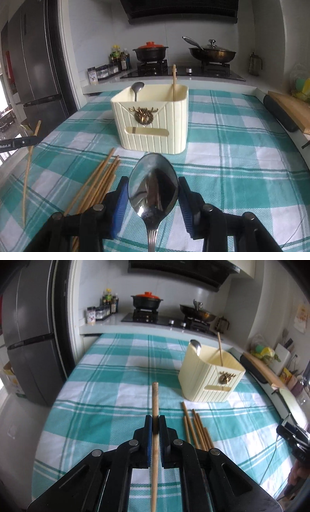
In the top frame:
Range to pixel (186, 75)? about 0.758 metres
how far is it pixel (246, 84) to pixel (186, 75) about 0.337 metres
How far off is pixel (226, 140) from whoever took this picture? about 0.336 metres
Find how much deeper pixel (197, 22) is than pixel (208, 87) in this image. about 0.277 metres
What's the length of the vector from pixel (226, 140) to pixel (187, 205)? about 0.307 metres
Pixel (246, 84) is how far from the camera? about 0.614 metres
